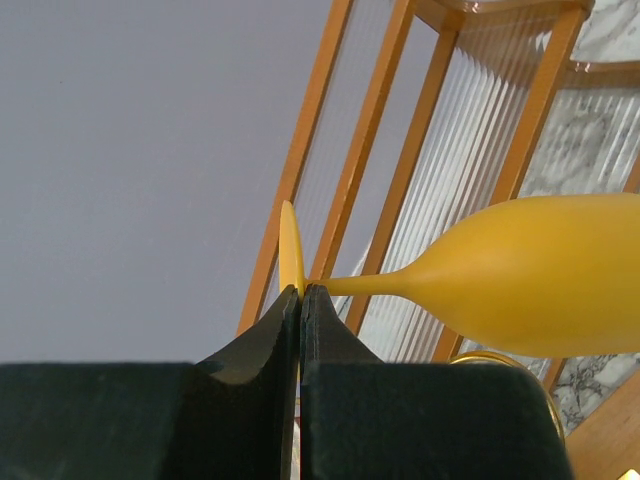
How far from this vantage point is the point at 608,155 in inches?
16.25

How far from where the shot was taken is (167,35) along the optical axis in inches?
15.44

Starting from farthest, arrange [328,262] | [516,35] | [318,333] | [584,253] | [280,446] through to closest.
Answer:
[516,35], [328,262], [584,253], [318,333], [280,446]

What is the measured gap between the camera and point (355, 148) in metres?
0.288

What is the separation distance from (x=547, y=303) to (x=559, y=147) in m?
0.383

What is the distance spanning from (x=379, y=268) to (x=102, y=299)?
0.369 m

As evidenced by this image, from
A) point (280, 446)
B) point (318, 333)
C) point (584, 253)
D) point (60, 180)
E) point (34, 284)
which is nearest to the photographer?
point (280, 446)

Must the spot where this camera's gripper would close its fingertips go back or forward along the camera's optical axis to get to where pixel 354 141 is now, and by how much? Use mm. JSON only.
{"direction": "forward", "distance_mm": 142}

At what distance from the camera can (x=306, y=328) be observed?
0.099 meters

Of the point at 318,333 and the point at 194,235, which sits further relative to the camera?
the point at 194,235

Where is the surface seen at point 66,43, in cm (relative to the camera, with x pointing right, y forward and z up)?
(-24.0, 36.2, 18.8)

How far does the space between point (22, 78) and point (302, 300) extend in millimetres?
401

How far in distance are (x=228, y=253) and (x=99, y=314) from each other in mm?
190

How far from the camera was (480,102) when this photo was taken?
51.5 cm

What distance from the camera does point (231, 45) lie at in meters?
0.422

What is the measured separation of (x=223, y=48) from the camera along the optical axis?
42.1cm

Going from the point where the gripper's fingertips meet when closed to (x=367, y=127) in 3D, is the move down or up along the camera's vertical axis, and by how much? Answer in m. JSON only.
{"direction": "up", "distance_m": 0.102}

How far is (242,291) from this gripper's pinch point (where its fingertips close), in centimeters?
49.2

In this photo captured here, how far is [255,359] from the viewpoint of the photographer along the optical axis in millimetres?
79

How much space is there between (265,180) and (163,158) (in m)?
0.133

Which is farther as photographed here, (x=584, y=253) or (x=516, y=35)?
(x=516, y=35)

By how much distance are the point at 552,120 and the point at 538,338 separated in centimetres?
40.5

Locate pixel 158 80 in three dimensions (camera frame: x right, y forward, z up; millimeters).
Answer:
(-175, 411, 174)

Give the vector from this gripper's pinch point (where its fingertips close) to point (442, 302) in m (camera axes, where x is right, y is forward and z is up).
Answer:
(0.057, 0.014, -0.005)

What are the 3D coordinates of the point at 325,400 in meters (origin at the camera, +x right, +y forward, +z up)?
(0.000, 0.031, -0.012)

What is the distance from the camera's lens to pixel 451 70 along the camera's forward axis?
0.420 meters

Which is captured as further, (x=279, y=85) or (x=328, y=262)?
(x=279, y=85)
